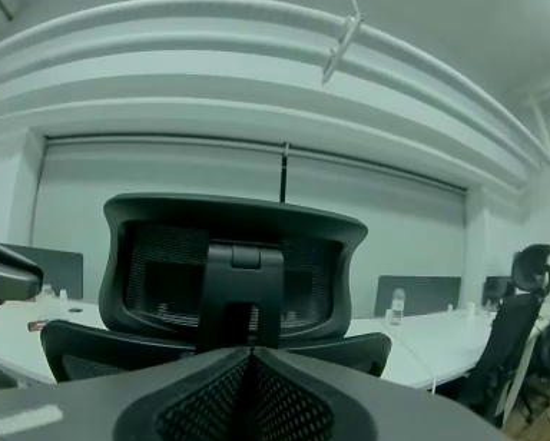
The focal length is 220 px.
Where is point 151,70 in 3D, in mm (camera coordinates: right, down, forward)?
(-637, -826, 954)

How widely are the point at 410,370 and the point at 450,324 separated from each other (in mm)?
675

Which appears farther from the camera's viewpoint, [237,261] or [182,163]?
[182,163]

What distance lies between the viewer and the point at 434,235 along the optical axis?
1533 mm

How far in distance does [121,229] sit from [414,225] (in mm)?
1782

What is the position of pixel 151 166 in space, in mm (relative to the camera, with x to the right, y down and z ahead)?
(-754, -349, 1210)

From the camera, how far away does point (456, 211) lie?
1611 mm

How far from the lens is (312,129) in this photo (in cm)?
123.8

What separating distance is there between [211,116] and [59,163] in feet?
3.65

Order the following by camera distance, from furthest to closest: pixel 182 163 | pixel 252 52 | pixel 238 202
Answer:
pixel 182 163 > pixel 252 52 > pixel 238 202

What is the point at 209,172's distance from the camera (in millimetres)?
1281

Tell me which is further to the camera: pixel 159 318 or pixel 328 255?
pixel 328 255

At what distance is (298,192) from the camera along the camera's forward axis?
53.93 inches

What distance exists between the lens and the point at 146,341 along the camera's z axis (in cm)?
16.5

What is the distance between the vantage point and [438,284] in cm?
114.9

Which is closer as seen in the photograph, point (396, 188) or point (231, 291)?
point (231, 291)

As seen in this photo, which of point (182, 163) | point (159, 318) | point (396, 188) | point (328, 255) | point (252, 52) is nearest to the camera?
point (159, 318)

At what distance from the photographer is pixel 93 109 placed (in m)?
0.98

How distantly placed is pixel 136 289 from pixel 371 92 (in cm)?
150.0

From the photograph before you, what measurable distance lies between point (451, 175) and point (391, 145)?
66.7 centimetres

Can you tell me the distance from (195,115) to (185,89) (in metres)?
0.16

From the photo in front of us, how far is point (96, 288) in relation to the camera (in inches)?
40.65

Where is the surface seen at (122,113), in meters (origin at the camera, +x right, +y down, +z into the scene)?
(-0.848, -0.637, 1.021)
